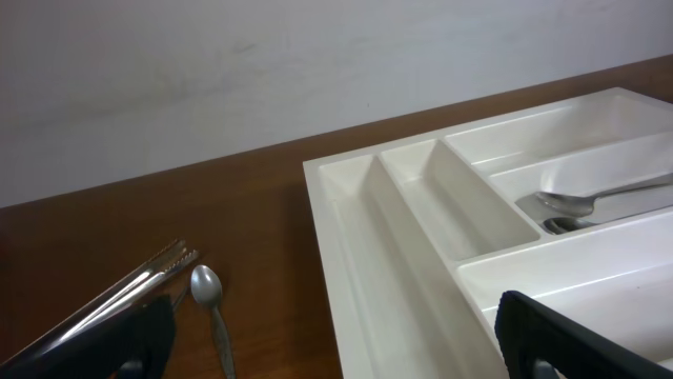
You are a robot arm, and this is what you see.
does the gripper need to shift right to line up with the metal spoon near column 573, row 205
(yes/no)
yes
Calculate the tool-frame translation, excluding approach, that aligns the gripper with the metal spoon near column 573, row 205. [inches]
To line the gripper up with the metal spoon near column 573, row 205 in its own frame, it should move 9.5 inches right and 3.7 inches down.
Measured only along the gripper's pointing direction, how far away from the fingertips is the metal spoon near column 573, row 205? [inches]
Only counting the approach direction, the metal spoon near column 573, row 205 is forward of the fingertip plane by 9.2 inches.
